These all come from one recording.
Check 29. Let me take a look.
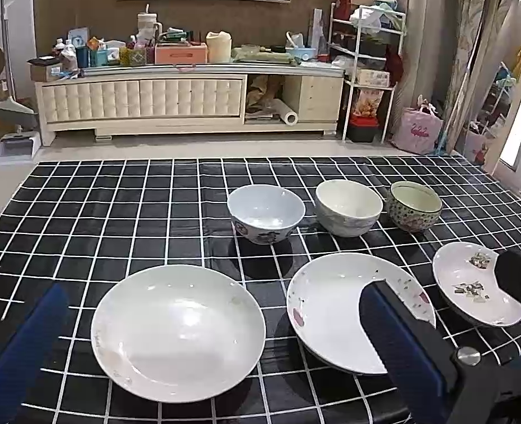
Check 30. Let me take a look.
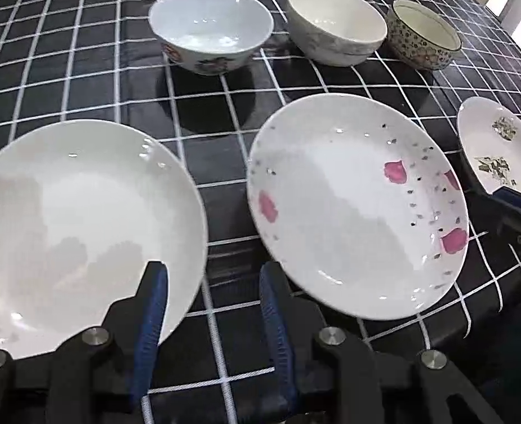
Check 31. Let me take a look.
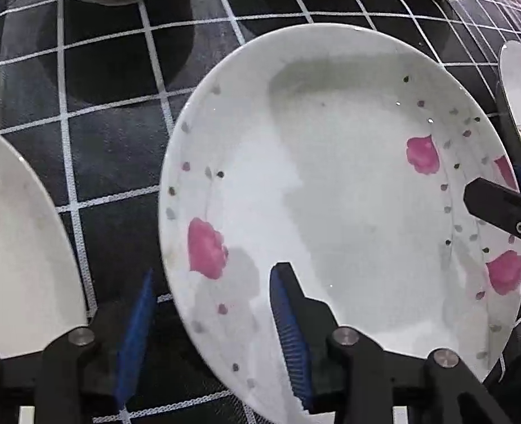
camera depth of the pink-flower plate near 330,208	153 millimetres
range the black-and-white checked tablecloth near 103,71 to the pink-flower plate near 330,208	129 millimetres
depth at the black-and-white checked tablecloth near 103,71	149 millimetres
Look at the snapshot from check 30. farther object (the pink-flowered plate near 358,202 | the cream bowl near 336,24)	the cream bowl
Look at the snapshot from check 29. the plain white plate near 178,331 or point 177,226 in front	the plain white plate near 178,331
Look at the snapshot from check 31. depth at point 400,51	155 millimetres
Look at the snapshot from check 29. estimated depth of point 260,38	1892 millimetres
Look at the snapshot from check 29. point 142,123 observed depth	1693 millimetres
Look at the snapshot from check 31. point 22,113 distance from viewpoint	133 millimetres
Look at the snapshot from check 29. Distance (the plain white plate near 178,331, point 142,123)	1562 millimetres
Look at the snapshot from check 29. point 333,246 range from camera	510 millimetres
